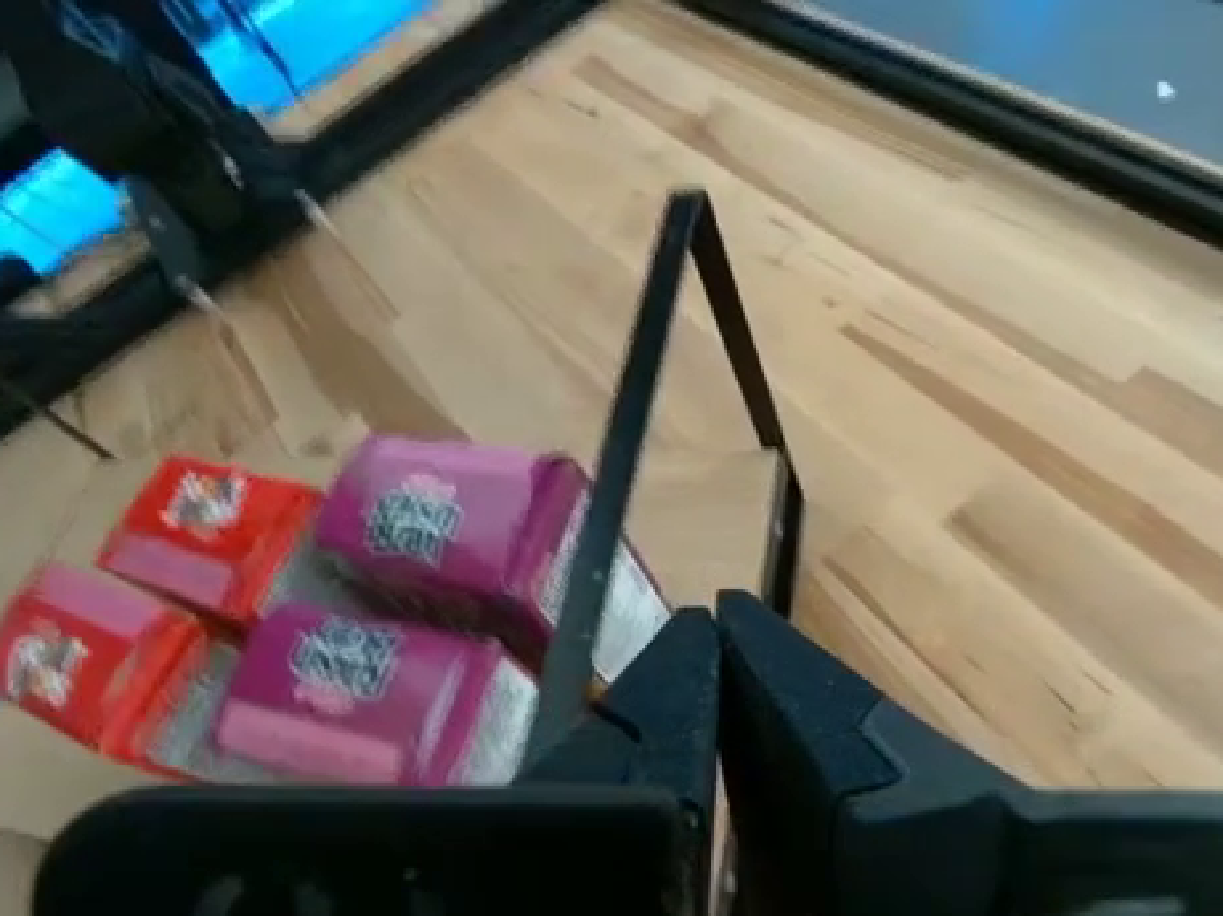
(1) I need the width of the Raisin Bran box located at [208, 542]. Give it in inches.
Solution: 1.7 in.
(2) Tell me the distance from the viewpoint to the magenta cereal box located at [367, 702]. Give it in inches.
Solution: 7.9 in.
(3) What is the distance between the camera and the Raisin Bran box located at [208, 542], in inches?
Solution: 9.9 in.
